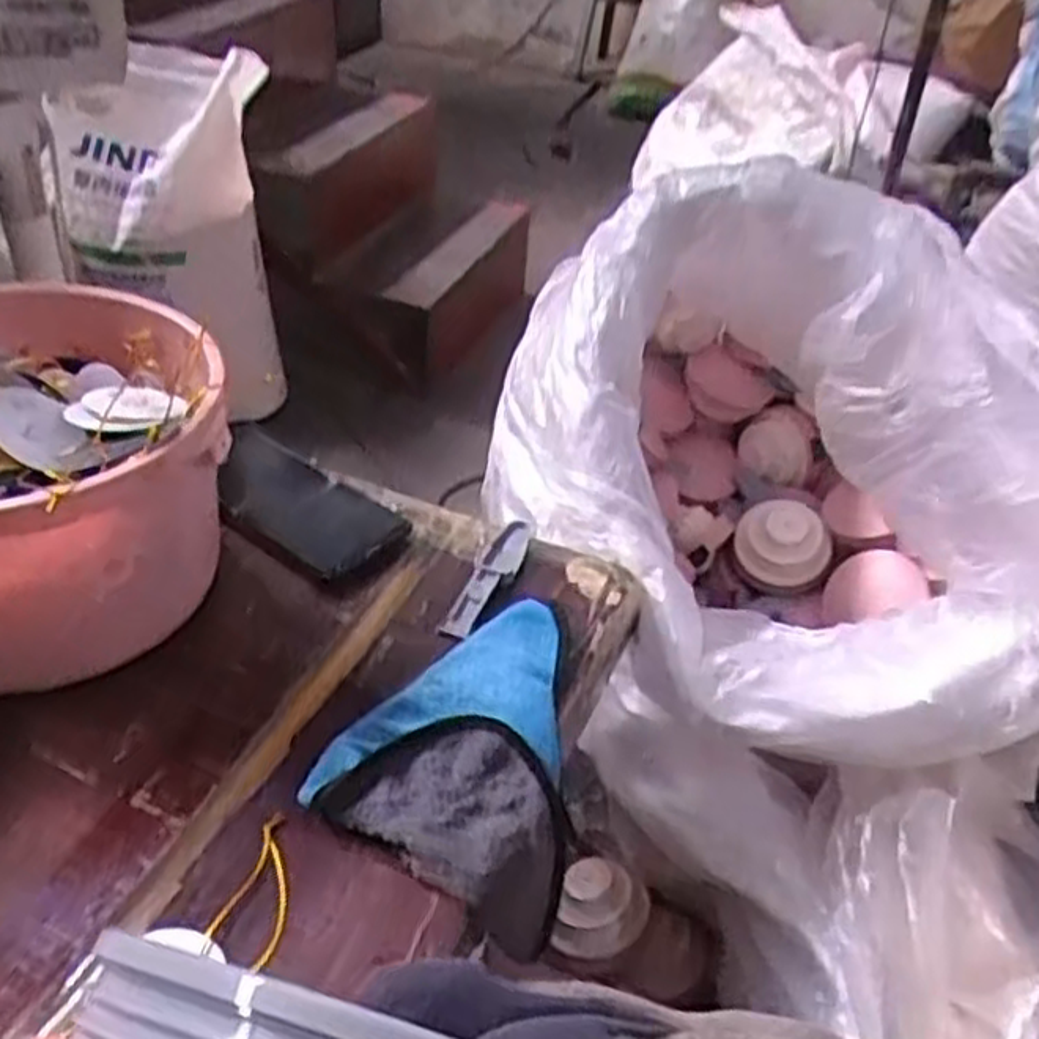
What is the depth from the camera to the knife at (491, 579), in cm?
65.3
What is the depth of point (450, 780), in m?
0.528
